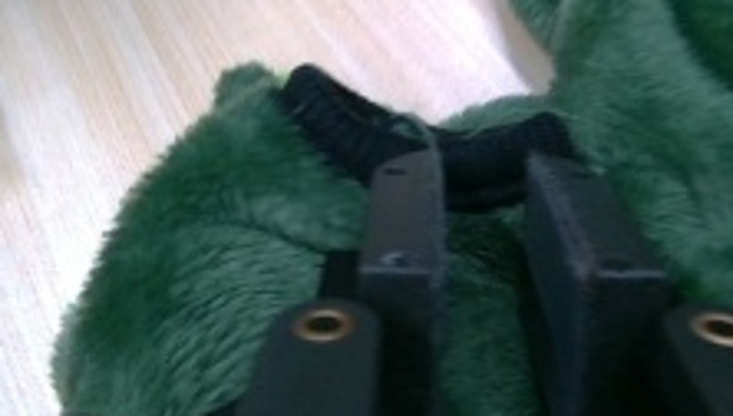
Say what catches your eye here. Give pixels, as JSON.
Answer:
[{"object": "black ribbed cuff", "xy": [371, 127]}]

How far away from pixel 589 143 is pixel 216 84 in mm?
104

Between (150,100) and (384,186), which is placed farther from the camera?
(150,100)

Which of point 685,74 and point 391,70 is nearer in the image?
point 685,74

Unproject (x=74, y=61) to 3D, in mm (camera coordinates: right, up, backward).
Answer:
(-76, 39, -191)

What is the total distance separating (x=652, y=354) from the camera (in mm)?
70

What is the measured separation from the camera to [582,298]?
7.2 centimetres

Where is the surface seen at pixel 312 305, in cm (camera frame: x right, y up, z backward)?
(-0.5, -1.0, -7.3)

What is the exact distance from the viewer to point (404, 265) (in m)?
0.075

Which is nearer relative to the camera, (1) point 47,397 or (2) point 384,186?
(2) point 384,186

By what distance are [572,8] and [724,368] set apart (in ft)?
0.282

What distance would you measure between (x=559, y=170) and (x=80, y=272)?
11.4 cm

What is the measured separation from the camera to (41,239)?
6.64 inches

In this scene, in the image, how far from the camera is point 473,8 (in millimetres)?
171

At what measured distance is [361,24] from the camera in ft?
0.578

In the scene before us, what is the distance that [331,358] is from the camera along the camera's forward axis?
0.066 metres

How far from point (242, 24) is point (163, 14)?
24mm

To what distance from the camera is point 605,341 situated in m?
0.073
